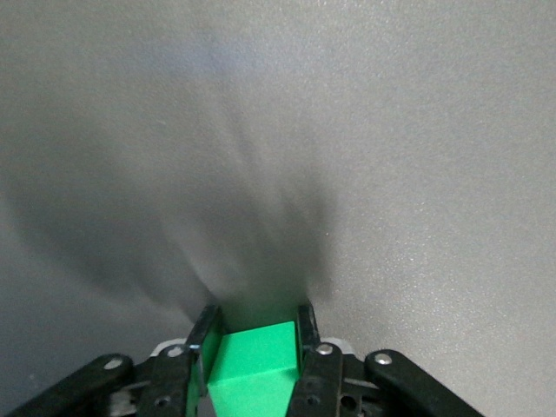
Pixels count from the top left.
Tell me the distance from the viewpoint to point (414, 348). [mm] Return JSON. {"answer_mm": 158}
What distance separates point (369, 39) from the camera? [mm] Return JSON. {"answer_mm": 125}
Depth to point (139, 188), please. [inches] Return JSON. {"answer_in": 5.7}
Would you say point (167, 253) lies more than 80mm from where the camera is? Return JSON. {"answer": true}
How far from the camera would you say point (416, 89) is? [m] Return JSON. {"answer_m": 0.129}
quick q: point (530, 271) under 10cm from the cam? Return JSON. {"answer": false}
